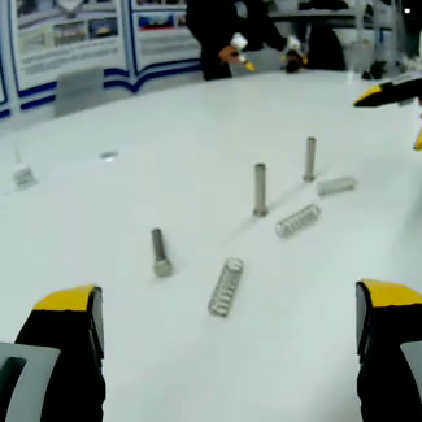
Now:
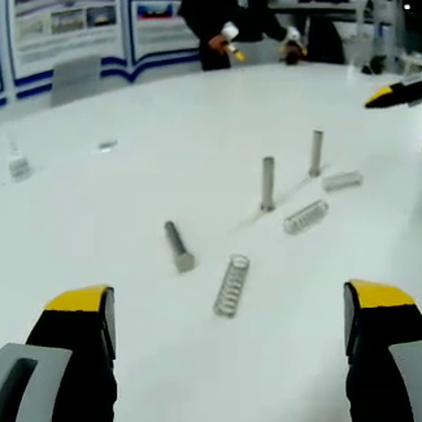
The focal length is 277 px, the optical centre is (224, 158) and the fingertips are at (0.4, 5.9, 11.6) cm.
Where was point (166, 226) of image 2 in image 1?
[153, 233]
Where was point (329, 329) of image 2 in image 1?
[331, 330]
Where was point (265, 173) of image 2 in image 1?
[257, 179]
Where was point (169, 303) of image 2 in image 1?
[163, 304]
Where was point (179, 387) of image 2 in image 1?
[172, 385]
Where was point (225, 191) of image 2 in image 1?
[220, 198]
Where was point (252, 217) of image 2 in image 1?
[245, 222]
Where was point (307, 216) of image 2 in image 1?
[299, 220]
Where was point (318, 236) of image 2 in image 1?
[313, 239]
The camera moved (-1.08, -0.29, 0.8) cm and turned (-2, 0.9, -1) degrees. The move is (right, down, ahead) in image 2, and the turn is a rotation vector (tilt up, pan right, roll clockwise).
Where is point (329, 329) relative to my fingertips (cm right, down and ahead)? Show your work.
Match in image 1: (331, 330)
Lens distortion: too large to triangulate
Depth by eye ≈ 15.2 cm
Right of the camera ≈ 7.1 cm
Down from the camera ≈ 11.6 cm
Offset = (right, down, depth) − fingertips = (7.1, 11.6, 15.2) − (0.4, 5.9, 11.6) = (6.7, 5.7, 3.6) cm
Between the fingers? no
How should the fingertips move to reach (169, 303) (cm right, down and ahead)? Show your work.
Match in image 1: (163, 304)
Lens distortion: too large to triangulate
Depth by eye ≈ 18.2 cm
Right of the camera ≈ -4.1 cm
Down from the camera ≈ 10.7 cm
Offset = (right, down, depth) − fingertips = (-4.1, 10.7, 18.2) − (0.4, 5.9, 11.6) = (-4.5, 4.8, 6.6) cm
Between the fingers? no
